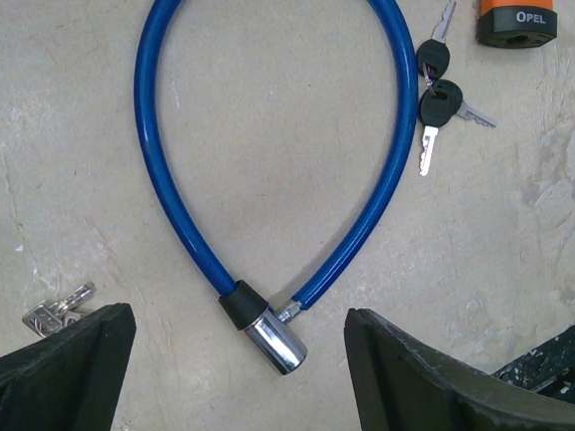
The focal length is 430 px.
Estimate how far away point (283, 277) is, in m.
0.274
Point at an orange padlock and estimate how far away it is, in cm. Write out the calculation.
Position in the image: (516, 25)
Edge pixels: (478, 24), (556, 24)
Apparent size = 556 - 478 = 78 px
Physical size: about 4.6 cm
Depth = focal length * physical size / apparent size = 430 * 4.6 / 78 = 25.4 cm
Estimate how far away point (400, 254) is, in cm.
28.6
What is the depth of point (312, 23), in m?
0.263
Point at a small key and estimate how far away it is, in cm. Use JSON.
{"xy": [433, 52], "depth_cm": 27.2}
